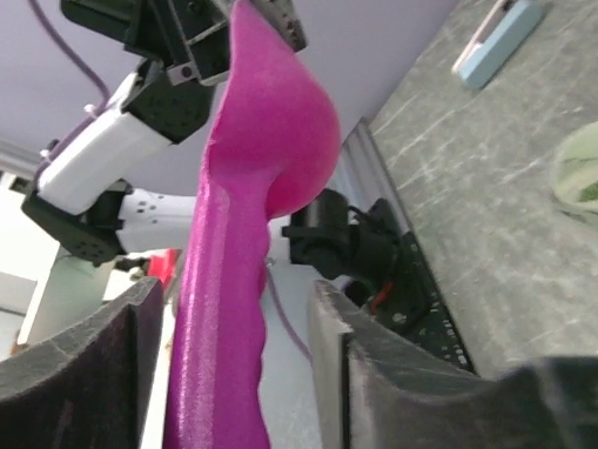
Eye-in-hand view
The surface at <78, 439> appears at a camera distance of 7.5 cm.
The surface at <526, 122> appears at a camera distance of 53.0 cm.
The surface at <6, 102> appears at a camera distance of 73.9 cm.
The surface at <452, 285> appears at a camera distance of 54.3 cm.
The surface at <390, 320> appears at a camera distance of 59.6 cm.
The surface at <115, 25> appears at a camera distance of 34.4 cm.
